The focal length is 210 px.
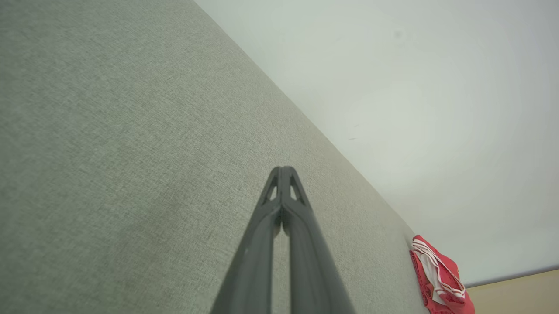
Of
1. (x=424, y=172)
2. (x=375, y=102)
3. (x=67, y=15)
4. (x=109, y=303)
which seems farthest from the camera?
(x=424, y=172)

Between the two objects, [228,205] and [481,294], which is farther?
[481,294]

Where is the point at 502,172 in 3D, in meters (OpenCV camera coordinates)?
(0.724, 0.068, 0.645)

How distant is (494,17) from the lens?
405 millimetres

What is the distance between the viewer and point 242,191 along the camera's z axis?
200 mm

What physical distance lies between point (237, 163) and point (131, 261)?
0.374ft

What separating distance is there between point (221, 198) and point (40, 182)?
11.2cm

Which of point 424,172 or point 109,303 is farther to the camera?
point 424,172

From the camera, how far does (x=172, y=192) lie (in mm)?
157

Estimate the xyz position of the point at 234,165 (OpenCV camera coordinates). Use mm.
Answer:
(-42, 14, 208)

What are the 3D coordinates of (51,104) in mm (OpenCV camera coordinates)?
(-145, -30, 129)

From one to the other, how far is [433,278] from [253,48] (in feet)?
2.127

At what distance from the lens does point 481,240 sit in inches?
34.38

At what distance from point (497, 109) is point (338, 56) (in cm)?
44.5

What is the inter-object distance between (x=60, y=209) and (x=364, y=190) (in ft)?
1.493

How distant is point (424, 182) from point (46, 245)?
34.59 inches

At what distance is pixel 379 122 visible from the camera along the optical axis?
604mm

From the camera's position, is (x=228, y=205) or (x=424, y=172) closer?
(x=228, y=205)

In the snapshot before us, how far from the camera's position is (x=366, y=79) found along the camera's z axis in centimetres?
53.4

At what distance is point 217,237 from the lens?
165mm

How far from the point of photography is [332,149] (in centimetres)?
43.8

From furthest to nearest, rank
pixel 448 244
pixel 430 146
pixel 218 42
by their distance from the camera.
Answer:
pixel 448 244
pixel 430 146
pixel 218 42

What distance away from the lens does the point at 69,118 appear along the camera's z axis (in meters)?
0.133
